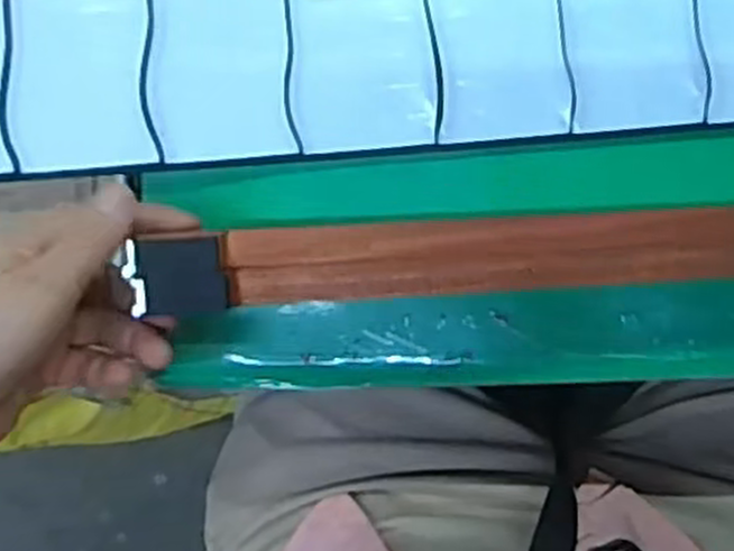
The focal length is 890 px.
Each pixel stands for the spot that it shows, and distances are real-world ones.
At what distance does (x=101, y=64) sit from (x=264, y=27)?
3.05 inches

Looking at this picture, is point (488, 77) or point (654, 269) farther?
point (488, 77)

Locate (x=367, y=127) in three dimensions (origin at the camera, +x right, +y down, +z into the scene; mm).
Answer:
(2, -71, 430)

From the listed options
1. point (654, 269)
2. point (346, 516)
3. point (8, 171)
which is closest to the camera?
point (654, 269)

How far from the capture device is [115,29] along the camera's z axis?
44.4cm

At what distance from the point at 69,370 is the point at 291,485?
7.51 inches

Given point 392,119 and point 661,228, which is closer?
point 661,228

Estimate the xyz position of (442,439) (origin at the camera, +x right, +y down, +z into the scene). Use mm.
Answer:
(49, 102, 559)

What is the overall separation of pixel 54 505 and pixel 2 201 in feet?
2.577

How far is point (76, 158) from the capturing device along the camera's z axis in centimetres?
44.1

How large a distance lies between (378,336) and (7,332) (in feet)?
0.534

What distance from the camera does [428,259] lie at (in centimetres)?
37.1

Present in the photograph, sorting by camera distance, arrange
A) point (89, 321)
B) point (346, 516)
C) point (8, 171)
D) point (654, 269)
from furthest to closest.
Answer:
point (346, 516) > point (8, 171) > point (89, 321) > point (654, 269)

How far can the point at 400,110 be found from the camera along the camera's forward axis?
1.397 ft

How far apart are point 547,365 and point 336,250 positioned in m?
0.125

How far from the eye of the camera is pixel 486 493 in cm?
52.0

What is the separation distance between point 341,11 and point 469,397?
26.3cm

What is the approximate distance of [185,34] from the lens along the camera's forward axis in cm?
44.0

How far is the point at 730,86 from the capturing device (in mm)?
403

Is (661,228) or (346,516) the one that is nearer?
(661,228)

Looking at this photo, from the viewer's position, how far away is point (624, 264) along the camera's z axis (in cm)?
36.3

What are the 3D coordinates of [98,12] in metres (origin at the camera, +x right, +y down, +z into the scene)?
(-0.124, -0.124, 0.445)

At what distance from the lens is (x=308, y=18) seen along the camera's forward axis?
432mm
